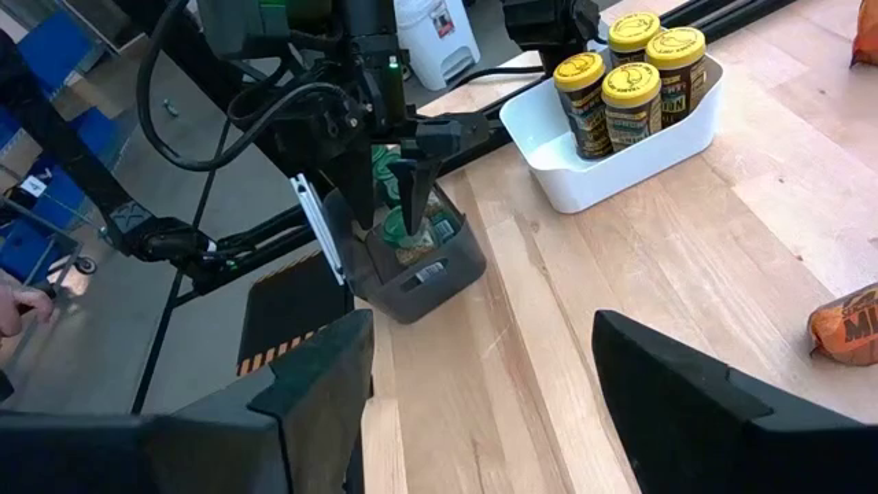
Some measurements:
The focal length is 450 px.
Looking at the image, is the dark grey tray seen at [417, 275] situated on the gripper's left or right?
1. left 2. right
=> 1
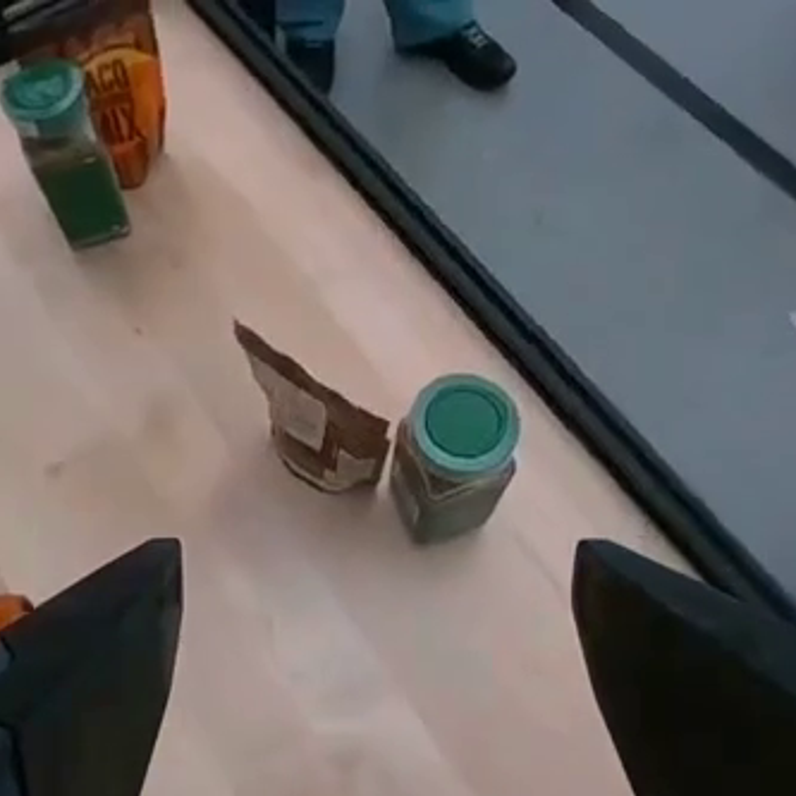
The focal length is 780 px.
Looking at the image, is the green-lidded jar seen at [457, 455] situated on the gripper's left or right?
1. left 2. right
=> 2
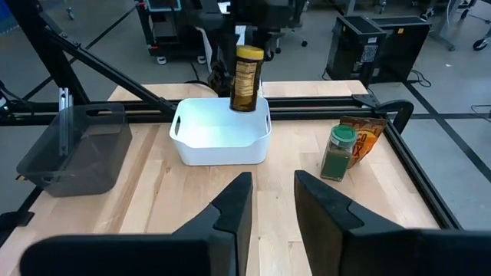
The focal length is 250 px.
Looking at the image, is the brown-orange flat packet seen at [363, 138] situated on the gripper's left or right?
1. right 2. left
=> 1
